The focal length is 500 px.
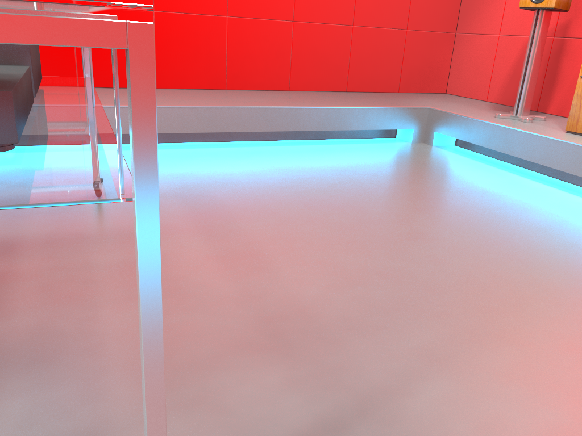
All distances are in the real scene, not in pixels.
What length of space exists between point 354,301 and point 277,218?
0.66 meters

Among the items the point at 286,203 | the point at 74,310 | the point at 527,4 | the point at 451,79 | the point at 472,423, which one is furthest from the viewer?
the point at 451,79

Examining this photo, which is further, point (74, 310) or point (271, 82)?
point (271, 82)

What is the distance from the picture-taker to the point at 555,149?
2.58m

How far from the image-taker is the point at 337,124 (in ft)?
10.6

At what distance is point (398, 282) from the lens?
1490mm

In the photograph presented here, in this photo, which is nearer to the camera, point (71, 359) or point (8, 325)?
point (71, 359)

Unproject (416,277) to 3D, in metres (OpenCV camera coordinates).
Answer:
(0.38, 0.18, 1.53)

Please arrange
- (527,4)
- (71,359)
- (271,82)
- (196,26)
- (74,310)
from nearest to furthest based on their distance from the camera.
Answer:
(71,359) < (74,310) < (527,4) < (196,26) < (271,82)

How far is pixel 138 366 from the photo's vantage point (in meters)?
1.05

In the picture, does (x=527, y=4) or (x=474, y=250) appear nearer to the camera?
(x=474, y=250)

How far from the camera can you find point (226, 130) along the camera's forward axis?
9.71 feet

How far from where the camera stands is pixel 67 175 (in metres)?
0.66

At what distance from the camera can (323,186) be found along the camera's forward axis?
7.83 feet

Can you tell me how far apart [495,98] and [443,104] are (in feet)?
1.80

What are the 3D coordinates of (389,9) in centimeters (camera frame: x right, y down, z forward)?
(78, -164, 396)

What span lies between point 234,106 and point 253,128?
18 cm

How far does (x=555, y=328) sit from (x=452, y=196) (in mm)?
1135

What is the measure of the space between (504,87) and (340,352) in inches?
132

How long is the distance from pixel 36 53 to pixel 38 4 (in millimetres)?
978

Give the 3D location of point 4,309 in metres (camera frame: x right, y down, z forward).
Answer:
(-0.70, 0.22, 1.23)

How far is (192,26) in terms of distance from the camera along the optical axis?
3448 mm

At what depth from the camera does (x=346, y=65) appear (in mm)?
3986
